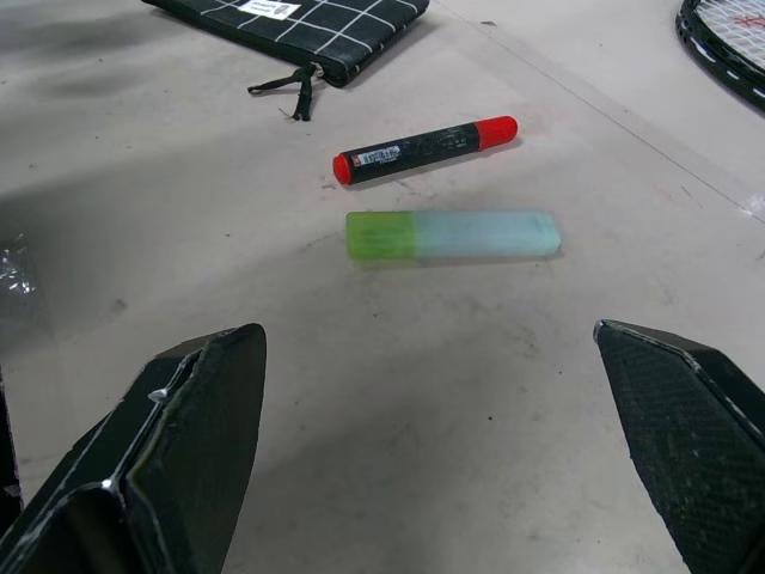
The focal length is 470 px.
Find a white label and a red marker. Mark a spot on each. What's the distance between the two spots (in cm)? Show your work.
White label: pixel (380, 156), depth ≈ 25.9 cm
Red marker: pixel (356, 166), depth ≈ 25.4 cm
Difference across the image ≈ 1.5 cm
Depth difference = 25.9 − 25.4 = 0.5 cm
Distance = √(difference across the image² + depth difference²) = √(1.5² + 0.5²) = 1.6 cm
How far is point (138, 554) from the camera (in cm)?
5.8
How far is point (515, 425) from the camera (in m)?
0.18
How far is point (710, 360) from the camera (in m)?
0.07
